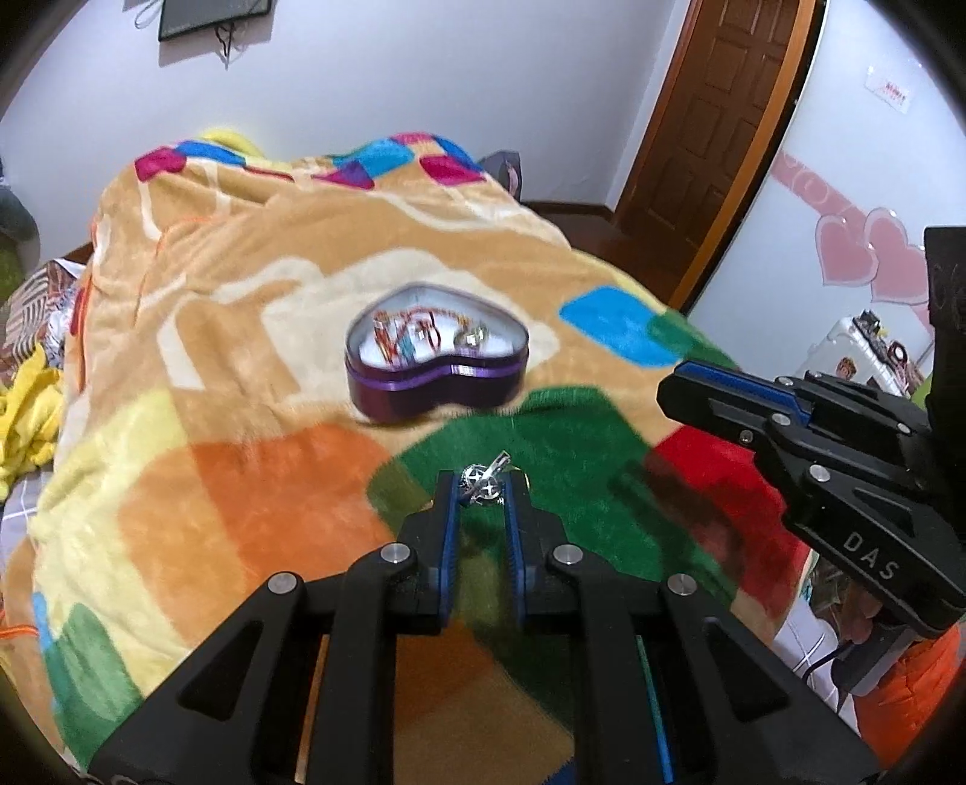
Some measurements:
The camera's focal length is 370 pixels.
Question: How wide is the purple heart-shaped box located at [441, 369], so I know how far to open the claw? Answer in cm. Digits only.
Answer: 9.7

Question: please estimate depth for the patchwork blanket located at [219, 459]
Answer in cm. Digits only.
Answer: 13.4

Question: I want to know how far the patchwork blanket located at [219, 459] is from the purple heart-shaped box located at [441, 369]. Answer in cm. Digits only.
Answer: 11.6

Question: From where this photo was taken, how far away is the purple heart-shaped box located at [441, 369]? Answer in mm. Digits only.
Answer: 180

